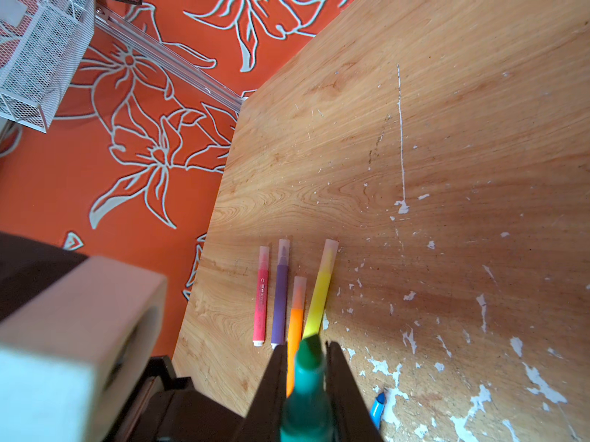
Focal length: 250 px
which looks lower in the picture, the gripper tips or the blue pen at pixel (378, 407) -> the blue pen at pixel (378, 407)
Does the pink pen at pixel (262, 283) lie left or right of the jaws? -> left
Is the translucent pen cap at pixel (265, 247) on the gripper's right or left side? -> left
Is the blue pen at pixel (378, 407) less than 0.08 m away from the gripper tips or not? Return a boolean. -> false
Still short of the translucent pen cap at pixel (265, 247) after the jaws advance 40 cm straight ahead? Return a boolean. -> false
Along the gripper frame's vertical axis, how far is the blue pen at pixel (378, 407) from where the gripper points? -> down by 12.8 cm
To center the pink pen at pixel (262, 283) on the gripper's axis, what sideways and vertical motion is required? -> left by 7.2 cm and down by 16.5 cm
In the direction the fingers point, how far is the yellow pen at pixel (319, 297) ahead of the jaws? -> 14.9 cm
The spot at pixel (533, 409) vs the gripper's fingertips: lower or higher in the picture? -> lower
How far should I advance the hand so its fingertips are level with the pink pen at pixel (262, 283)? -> 23.1 cm
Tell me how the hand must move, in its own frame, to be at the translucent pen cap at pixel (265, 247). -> left by 7.2 cm, down by 13.3 cm and forward by 27.2 cm
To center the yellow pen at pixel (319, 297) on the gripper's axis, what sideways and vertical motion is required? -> right by 1.1 cm and down by 11.3 cm
